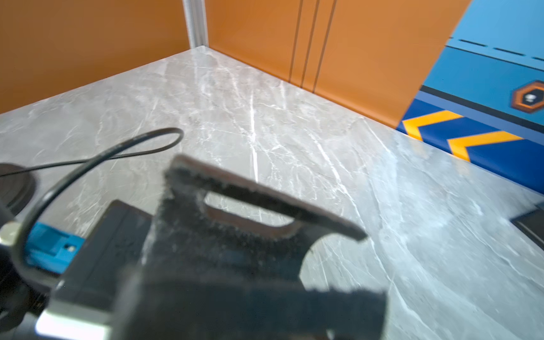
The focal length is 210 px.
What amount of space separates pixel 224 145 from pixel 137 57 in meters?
0.415

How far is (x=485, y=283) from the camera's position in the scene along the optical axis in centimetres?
26.1

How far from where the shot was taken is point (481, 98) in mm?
368

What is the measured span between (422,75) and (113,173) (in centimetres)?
54.0

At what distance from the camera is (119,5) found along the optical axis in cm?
46.3

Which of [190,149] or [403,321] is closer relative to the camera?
[403,321]

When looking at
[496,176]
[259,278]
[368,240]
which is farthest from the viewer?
[496,176]

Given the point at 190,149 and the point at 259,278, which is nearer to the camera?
the point at 259,278

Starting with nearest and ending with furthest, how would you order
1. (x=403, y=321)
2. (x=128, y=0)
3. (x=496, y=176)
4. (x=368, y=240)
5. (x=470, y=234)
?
(x=403, y=321) < (x=368, y=240) < (x=470, y=234) < (x=496, y=176) < (x=128, y=0)

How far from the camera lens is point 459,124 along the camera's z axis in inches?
15.97

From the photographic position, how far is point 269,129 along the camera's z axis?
40.3 centimetres

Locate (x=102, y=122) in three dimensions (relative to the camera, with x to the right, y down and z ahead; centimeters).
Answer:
(-31.1, -8.1, 37.1)

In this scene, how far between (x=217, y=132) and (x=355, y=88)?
0.319 m

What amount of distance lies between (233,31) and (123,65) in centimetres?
30.6

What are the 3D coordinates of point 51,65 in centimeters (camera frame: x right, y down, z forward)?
(-46.8, -20.6, 41.7)

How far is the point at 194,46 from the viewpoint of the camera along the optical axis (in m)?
0.664

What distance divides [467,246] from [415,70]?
11.10 inches

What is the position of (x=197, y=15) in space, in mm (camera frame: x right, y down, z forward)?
(-224, -430, 608)

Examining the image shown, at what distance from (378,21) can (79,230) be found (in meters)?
0.549

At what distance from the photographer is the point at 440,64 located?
1.229 feet

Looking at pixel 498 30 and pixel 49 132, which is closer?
pixel 498 30

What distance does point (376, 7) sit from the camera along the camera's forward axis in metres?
0.380

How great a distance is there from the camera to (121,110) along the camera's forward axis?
15.64 inches
